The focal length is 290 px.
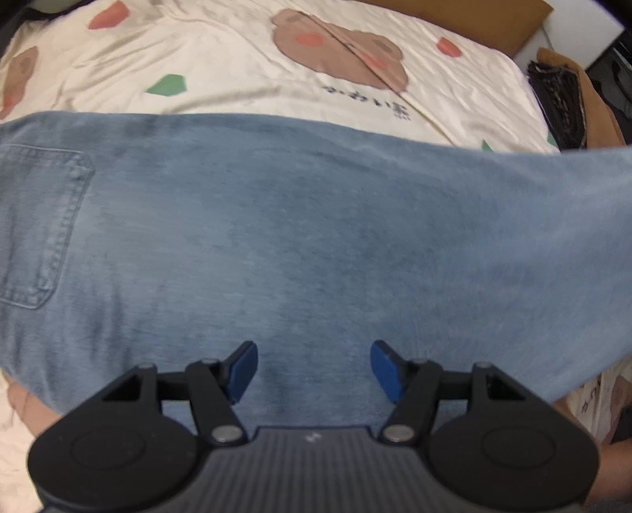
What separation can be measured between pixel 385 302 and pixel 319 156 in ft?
0.41

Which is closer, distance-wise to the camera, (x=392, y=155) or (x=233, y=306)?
(x=233, y=306)

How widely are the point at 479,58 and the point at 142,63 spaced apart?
20.88 inches

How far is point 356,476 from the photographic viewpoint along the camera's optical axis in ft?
0.15

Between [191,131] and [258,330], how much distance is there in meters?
0.17

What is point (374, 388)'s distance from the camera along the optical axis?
18.4 centimetres

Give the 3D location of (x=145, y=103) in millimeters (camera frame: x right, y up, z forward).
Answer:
(-171, 170, 222)

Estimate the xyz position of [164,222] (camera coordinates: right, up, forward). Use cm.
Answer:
(-10.8, 3.5, 18.8)

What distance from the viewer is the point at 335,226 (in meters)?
0.21

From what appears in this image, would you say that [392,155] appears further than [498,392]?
Yes

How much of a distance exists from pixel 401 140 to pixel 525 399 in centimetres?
24.3

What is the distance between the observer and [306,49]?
0.906 feet

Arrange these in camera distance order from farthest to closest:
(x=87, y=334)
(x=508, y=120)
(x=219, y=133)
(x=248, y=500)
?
(x=508, y=120) → (x=219, y=133) → (x=87, y=334) → (x=248, y=500)

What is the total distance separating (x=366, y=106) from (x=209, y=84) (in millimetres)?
164

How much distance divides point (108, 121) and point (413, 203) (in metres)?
0.29

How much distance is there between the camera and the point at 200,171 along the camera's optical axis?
0.20m

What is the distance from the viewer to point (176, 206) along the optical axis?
192mm

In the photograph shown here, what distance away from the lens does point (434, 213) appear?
0.23 m

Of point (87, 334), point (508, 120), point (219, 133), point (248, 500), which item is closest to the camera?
point (248, 500)

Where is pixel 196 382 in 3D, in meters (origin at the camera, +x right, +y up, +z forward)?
(-0.036, -0.034, 0.079)

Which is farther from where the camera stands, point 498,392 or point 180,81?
point 180,81

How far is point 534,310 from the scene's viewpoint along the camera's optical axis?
0.22 m

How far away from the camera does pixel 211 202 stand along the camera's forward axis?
0.649 feet
